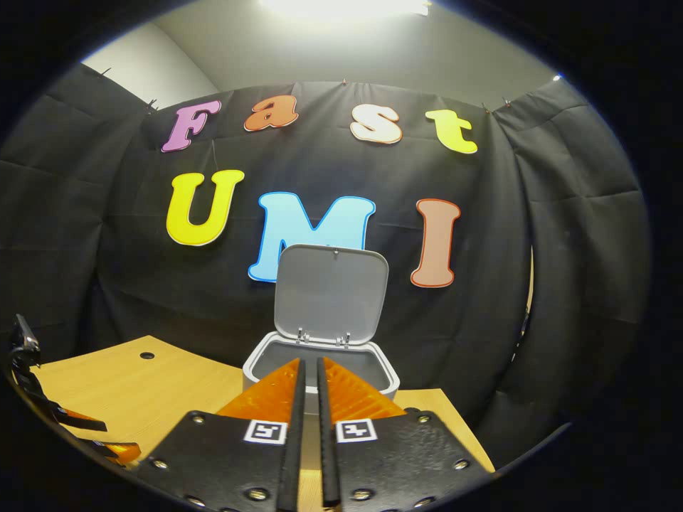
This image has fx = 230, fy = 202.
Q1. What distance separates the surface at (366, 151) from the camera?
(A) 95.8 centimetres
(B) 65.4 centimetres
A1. (B) 65.4 centimetres

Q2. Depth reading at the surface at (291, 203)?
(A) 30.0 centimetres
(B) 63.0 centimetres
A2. (B) 63.0 centimetres

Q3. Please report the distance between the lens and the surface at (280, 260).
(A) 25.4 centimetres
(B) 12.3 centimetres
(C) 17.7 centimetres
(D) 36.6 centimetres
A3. (D) 36.6 centimetres

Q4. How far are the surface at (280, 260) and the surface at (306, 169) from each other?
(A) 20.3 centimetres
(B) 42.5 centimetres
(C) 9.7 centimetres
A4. (B) 42.5 centimetres

